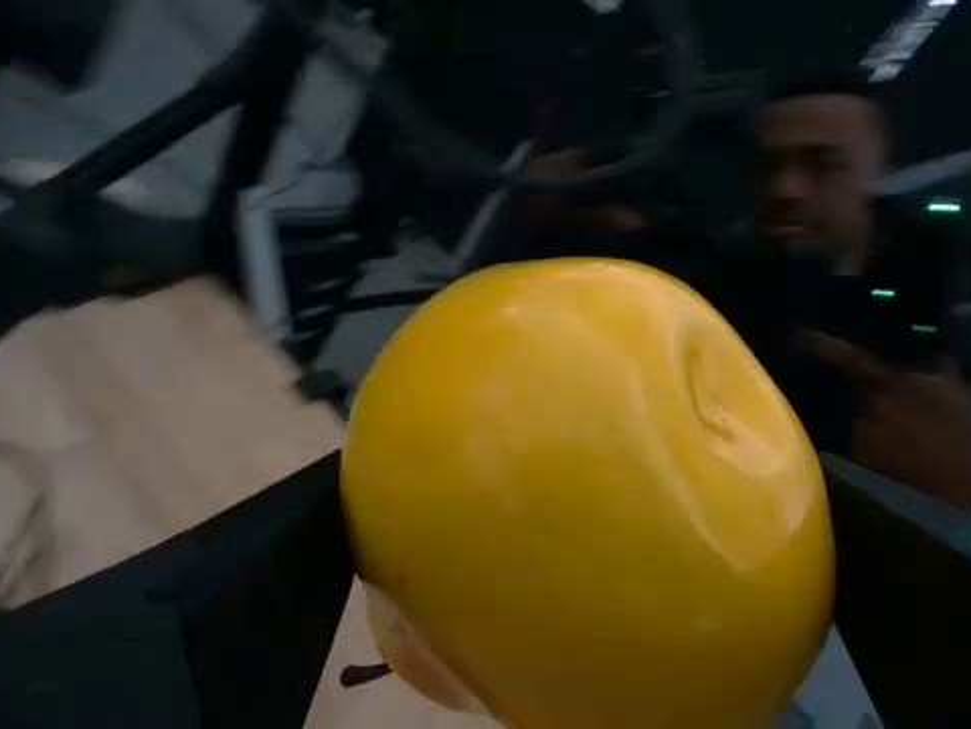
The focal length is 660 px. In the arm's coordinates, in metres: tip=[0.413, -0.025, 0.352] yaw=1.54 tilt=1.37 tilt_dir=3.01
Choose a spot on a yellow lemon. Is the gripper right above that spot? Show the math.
Yellow lemon: at (589, 509)
Where the gripper would land: (592, 484)
Offset right in the image ≈ -0.012 m
Offset up in the image ≈ -0.026 m
Image right, in the arm's axes = (cos(yaw), sin(yaw)) = (cos(1.54), sin(1.54)) = (0.031, 1.000)
Image up, in the arm's axes = (-sin(yaw), cos(yaw)) = (-1.000, 0.031)
Move = offset right * image right + offset up * image up = -0.012 * (0.031, 1.000) + (-0.026) * (-1.000, 0.031) = (0.026, -0.013) m
New position = tip + move = (0.413, -0.025) + (0.026, -0.013) = (0.439, -0.038) m
Length of the move = sqrt(0.026^2 + (-0.013)^2) = 0.029 m
Lined up (within 0.02 m)? 0.029 >= 0.02, so no
